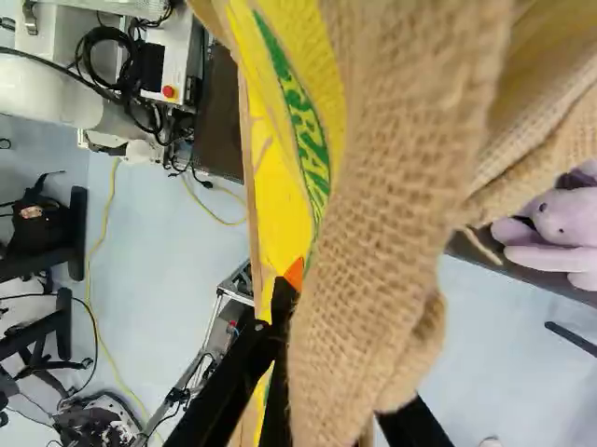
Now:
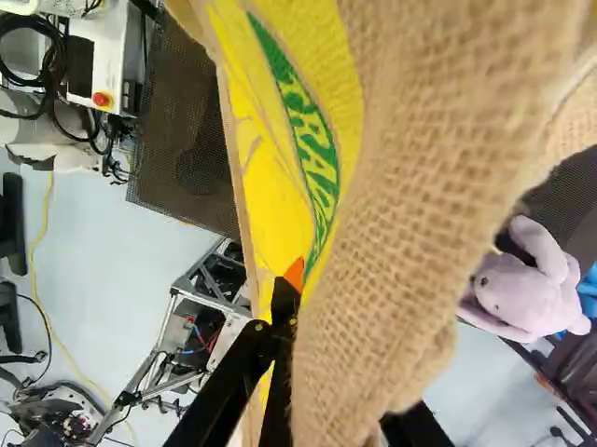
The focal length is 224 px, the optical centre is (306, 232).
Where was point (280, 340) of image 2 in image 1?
on the gripper
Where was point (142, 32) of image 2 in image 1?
[201, 39]
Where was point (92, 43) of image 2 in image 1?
[163, 47]
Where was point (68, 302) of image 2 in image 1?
[118, 306]
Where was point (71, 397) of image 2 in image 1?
[111, 406]
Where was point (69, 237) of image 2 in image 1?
[124, 243]
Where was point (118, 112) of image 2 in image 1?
[182, 104]
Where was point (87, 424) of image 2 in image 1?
[124, 436]
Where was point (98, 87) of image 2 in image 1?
[166, 82]
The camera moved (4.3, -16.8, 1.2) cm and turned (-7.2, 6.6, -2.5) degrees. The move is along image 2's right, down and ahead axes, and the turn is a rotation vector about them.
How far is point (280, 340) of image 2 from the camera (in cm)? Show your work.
Same point in image 1: it moves with the camera, so can't triangulate
Estimated depth ≈ 11.9 cm
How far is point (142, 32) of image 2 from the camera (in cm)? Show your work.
Same point in image 1: (201, 39)
Lens distortion: too large to triangulate
Estimated depth ≈ 49.2 cm
